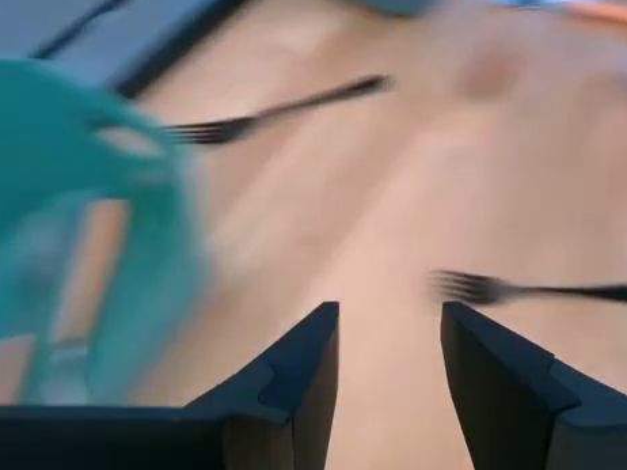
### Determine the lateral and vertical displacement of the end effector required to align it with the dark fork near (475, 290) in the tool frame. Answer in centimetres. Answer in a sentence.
To line the gripper up with the dark fork near (475, 290) in its own frame, it should move 8.5 centimetres right and 9.2 centimetres down.

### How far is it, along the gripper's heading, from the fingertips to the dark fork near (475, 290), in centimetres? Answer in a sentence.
The dark fork near (475, 290) lies ahead of the gripper tips, along the gripper axis, by 20.5 centimetres.

